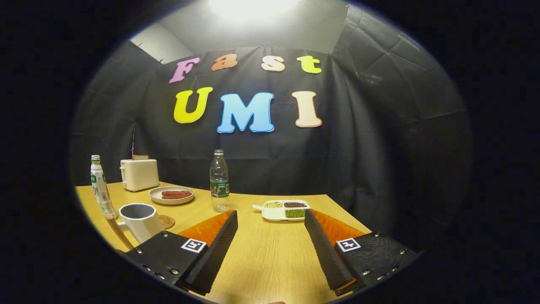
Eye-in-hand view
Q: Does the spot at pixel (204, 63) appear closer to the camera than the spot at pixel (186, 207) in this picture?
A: no
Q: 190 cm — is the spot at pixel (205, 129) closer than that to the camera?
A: yes
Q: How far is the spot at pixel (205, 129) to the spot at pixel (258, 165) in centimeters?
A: 42.5 cm
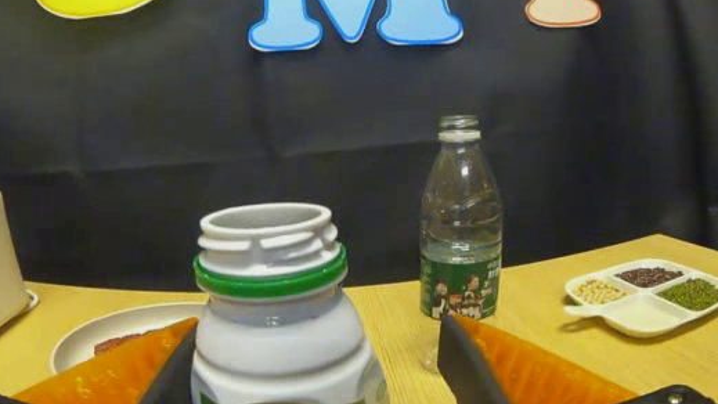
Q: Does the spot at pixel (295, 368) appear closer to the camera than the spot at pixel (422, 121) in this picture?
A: yes
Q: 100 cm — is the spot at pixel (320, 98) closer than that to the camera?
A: yes
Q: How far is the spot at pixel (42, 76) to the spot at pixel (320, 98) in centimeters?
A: 44.0 cm
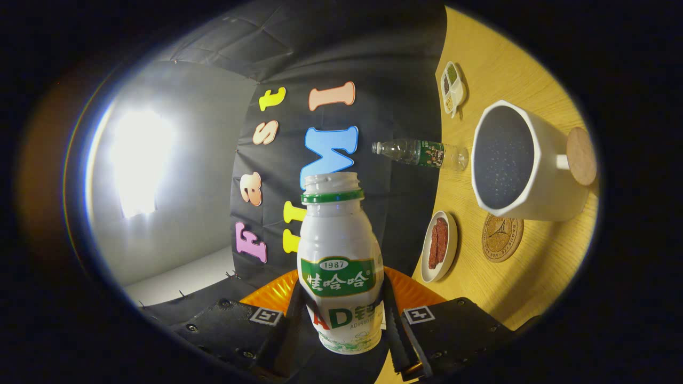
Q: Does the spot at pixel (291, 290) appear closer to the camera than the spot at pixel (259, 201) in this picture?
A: yes
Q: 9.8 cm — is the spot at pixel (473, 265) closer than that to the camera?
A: no
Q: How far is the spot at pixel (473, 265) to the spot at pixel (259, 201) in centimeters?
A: 110.1 cm
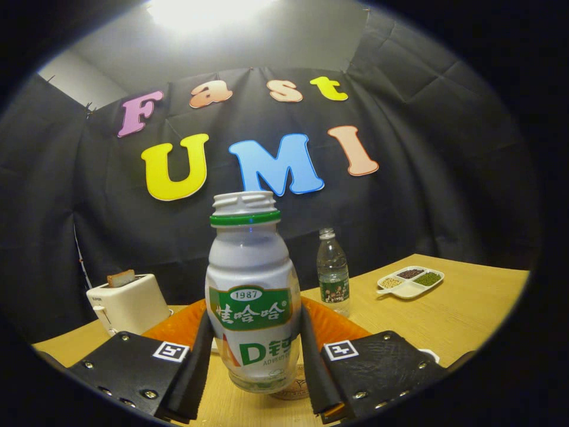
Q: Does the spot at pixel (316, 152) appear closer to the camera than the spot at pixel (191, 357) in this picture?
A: no
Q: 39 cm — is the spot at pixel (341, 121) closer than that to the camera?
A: no
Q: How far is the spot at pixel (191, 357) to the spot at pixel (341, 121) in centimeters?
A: 104.4 cm
